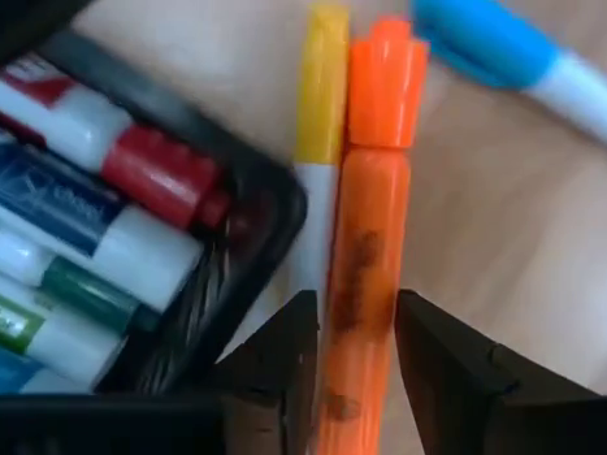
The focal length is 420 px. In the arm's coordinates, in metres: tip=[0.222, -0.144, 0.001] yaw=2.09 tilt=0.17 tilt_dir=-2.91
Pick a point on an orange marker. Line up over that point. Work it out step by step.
Orange marker: at (365, 247)
Where the gripper would land: (358, 311)
Gap right in the image ≈ 0.001 m
Gap up in the image ≈ 0.018 m
Image right, in the arm's axes = (cos(yaw), sin(yaw)) = (cos(2.09), sin(2.09)) = (-0.496, 0.868)
Image up, in the arm's axes = (-sin(yaw), cos(yaw)) = (-0.868, -0.496)
Move = gap right · image right + gap up · image up = 0.001 · (-0.496, 0.868) + 0.018 · (-0.868, -0.496) = (-0.016, -0.008) m
Target = tip + move = (0.222, -0.144) + (-0.016, -0.008) = (0.206, -0.152) m
Distance to move = √((-0.016)² + (-0.008)²) = 0.018 m
Lined up already (within 0.02 m)? 0.018 < 0.02, so yes
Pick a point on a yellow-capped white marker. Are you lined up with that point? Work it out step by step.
Yellow-capped white marker: at (320, 143)
Where the gripper would land: (358, 311)
Gap right in the image ≈ -0.009 m
Gap up in the image ≈ 0.042 m
Image right, in the arm's axes = (cos(yaw), sin(yaw)) = (cos(2.09), sin(2.09)) = (-0.496, 0.868)
Image up, in the arm's axes = (-sin(yaw), cos(yaw)) = (-0.868, -0.496)
Move = gap right · image right + gap up · image up = -0.009 · (-0.496, 0.868) + 0.042 · (-0.868, -0.496) = (-0.032, -0.029) m
Target = tip + move = (0.222, -0.144) + (-0.032, -0.029) = (0.190, -0.173) m
Distance to move = √((-0.032)² + (-0.029)²) = 0.043 m
Lined up (within 0.02 m)? 0.043 ≥ 0.02, so no
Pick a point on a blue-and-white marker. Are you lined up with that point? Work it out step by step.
Blue-and-white marker: at (564, 72)
Where the gripper would land: (358, 311)
Gap right in the image ≈ 0.050 m
Gap up in the image ≈ 0.060 m
Image right, in the arm's axes = (cos(yaw), sin(yaw)) = (cos(2.09), sin(2.09)) = (-0.496, 0.868)
Image up, in the arm's axes = (-sin(yaw), cos(yaw)) = (-0.868, -0.496)
Move = gap right · image right + gap up · image up = 0.050 · (-0.496, 0.868) + 0.060 · (-0.868, -0.496) = (-0.077, 0.014) m
Target = tip + move = (0.222, -0.144) + (-0.077, 0.014) = (0.145, -0.130) m
Distance to move = √((-0.077)² + 0.014²) = 0.078 m
Lined up (within 0.02 m)? 0.078 ≥ 0.02, so no
